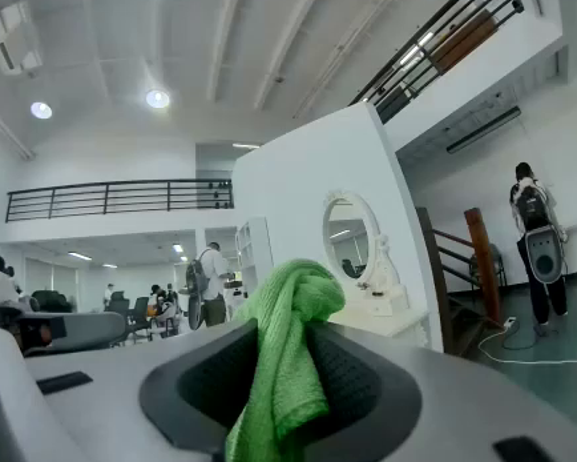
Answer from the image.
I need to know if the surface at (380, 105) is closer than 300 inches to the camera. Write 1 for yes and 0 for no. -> 1
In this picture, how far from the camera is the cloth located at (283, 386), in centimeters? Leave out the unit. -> 8.3
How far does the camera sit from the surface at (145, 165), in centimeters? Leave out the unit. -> 420.8
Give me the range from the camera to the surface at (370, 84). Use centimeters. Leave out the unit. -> 296.9
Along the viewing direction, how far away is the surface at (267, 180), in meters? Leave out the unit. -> 2.702
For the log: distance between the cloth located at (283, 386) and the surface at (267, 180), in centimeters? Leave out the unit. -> 274.5
